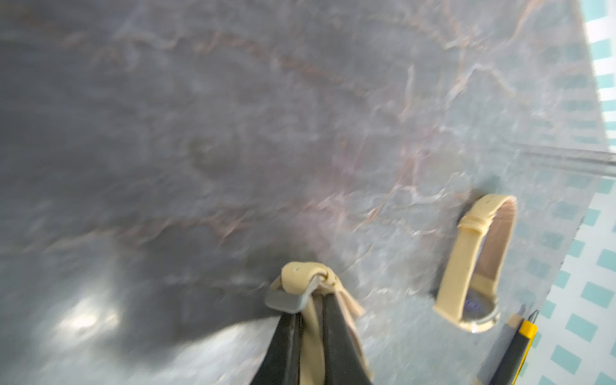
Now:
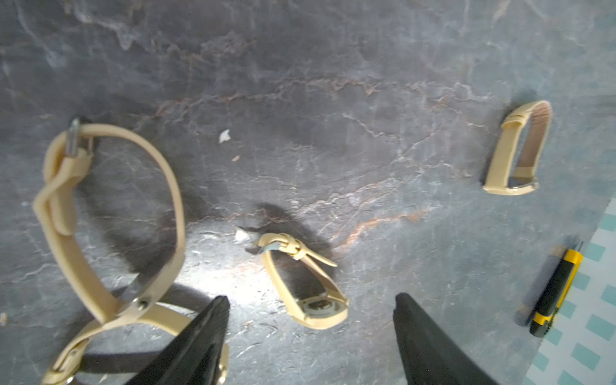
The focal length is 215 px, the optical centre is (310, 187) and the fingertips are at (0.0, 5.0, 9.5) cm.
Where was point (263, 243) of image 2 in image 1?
out of view
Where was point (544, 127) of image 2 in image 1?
[509, 227]
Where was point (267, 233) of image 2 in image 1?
out of view
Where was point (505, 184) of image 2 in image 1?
[459, 315]
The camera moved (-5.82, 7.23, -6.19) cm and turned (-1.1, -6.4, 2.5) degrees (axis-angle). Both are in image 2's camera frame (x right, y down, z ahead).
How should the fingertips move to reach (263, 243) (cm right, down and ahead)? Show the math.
In image 1: out of view, so can't triangulate
Estimated depth: about 12.5 cm
Right of the camera: about -2.7 cm
Down from the camera: about 3.1 cm
Offset = (right, down, depth) - fingertips = (-2.7, 3.1, 12.5) - (0.0, 5.0, 9.5) = (-2.7, -1.9, 3.0) cm
Is that point where the fingertips would close? no
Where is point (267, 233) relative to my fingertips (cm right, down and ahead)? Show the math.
In image 1: out of view, so can't triangulate
Estimated depth: about 13.3 cm
Right of the camera: about -2.7 cm
Down from the camera: about 2.7 cm
Offset = (right, down, depth) - fingertips = (-2.7, 2.7, 13.3) - (0.0, 5.0, 9.5) = (-2.7, -2.3, 3.8) cm
Is that point where the fingertips would close? no
